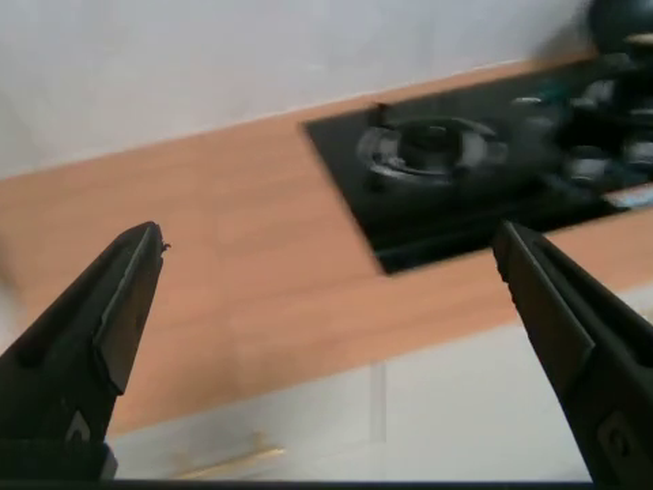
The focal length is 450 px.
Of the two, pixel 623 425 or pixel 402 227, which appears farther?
pixel 402 227

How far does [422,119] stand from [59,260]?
23.66 inches

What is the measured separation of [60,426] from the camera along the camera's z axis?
70 millimetres

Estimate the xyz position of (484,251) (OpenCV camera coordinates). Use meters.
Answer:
(0.191, 0.007, 0.557)

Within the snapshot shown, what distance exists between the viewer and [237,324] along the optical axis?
19.56 inches

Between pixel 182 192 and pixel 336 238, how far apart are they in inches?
9.75

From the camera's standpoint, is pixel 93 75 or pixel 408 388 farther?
pixel 93 75

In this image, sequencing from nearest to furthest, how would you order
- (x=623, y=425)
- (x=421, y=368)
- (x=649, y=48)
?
(x=623, y=425)
(x=421, y=368)
(x=649, y=48)

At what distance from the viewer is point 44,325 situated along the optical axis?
80 millimetres

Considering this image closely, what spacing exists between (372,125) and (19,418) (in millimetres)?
740

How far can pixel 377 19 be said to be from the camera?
0.837 metres

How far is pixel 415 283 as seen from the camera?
0.533m

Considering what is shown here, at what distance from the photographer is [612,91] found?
2.235ft

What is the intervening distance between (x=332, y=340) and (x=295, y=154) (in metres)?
0.343

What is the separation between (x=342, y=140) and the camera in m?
0.737

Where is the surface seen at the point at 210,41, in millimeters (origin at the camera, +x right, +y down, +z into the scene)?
(-205, -359, 774)

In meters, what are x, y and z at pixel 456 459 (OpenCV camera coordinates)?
(0.207, 0.343, 0.733)

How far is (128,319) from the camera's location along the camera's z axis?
9.6 centimetres

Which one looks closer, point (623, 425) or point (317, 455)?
point (623, 425)

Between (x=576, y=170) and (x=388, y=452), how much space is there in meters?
0.480

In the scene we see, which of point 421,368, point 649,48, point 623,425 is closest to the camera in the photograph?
point 623,425

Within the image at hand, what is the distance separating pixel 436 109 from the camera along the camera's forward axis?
79.9 cm

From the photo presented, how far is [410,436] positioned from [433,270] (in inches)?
9.97
